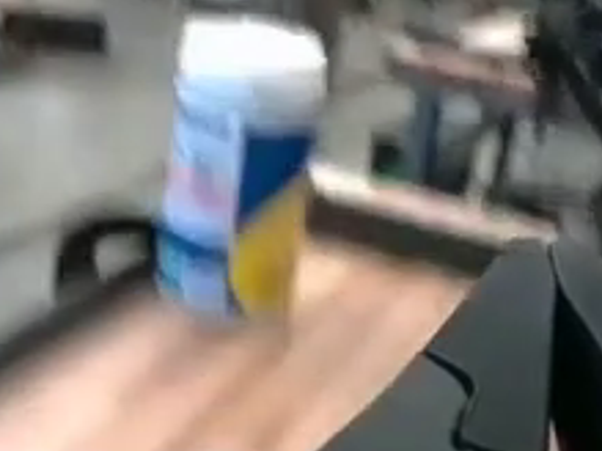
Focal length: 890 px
Say whether the point at (265, 144) is located less than 50 centimetres from the camera that shot this. Answer: No.
Depth-wise, the point at (210, 86) or the point at (394, 215): which comes first? Answer: point at (210, 86)
Which is nearer in depth, the point at (210, 204) or the point at (103, 6)? Answer: point at (210, 204)
